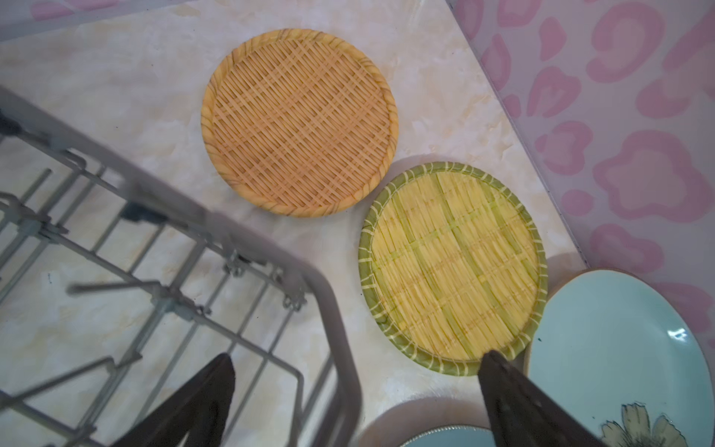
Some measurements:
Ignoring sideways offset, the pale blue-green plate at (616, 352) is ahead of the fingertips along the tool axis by 10.2 cm.
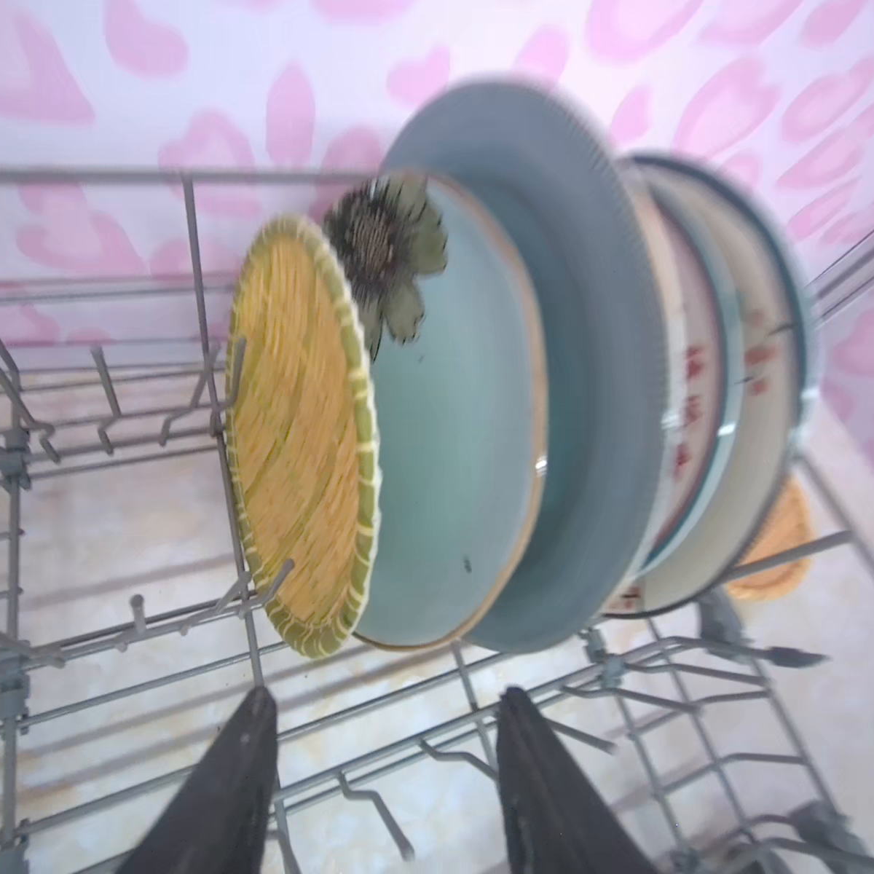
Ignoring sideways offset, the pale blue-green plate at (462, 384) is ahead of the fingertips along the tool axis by 11.5 cm.
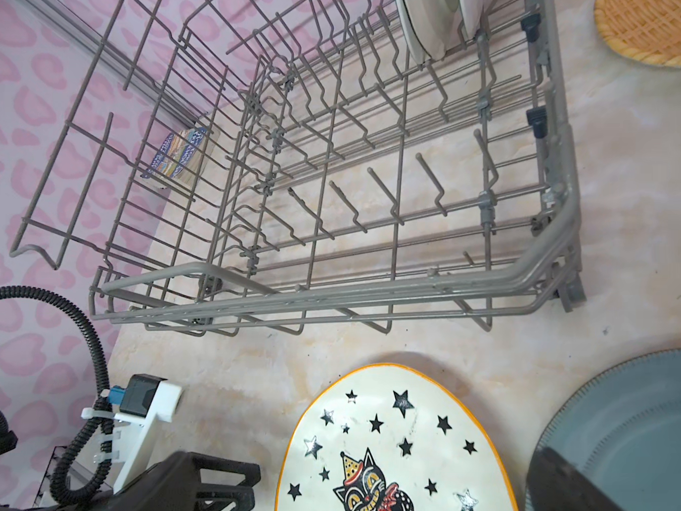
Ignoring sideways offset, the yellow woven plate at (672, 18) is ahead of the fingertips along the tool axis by 28.2 cm.
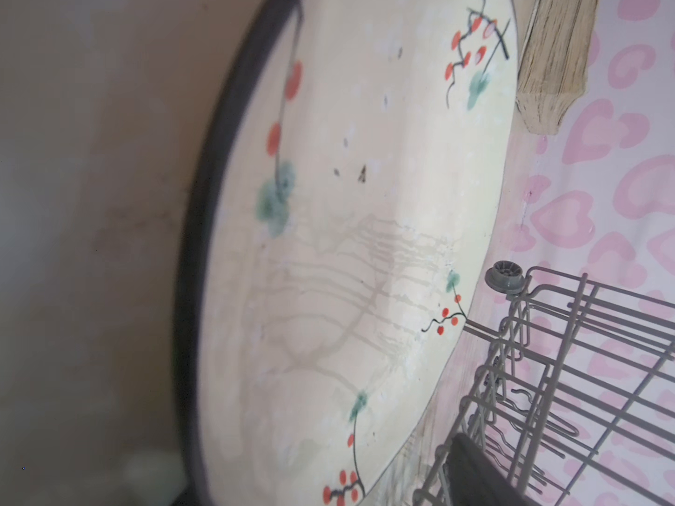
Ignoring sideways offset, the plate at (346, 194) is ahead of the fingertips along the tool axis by 3.1 cm.
